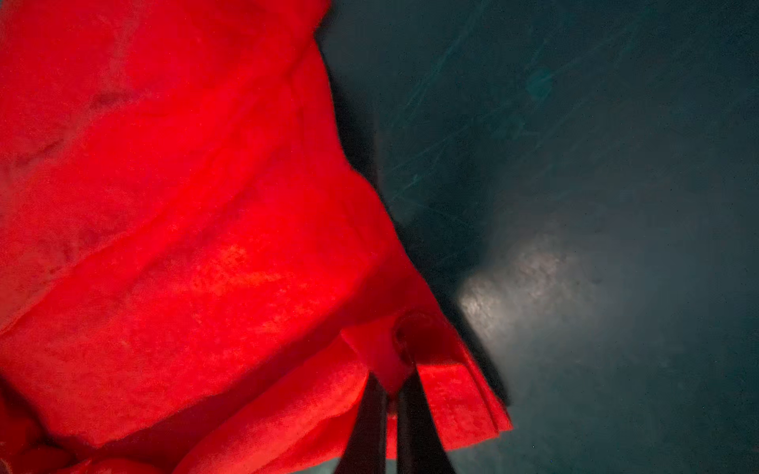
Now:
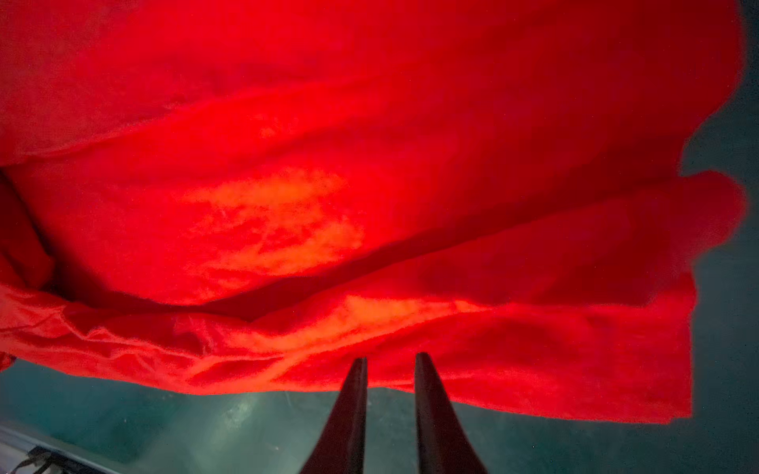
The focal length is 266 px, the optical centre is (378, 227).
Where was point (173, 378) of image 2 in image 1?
out of view
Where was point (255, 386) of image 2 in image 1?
out of view
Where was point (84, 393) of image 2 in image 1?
out of view
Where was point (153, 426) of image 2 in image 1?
out of view
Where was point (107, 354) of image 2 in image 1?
out of view
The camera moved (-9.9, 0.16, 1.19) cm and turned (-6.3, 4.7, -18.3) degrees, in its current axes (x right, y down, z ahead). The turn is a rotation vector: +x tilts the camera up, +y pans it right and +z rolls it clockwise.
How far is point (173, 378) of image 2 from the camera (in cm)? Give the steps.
In image 1: out of view, so can't triangulate
Estimated depth ≈ 18.1 cm
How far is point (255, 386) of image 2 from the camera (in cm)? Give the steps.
In image 1: out of view, so can't triangulate
Estimated depth ≈ 16.7 cm
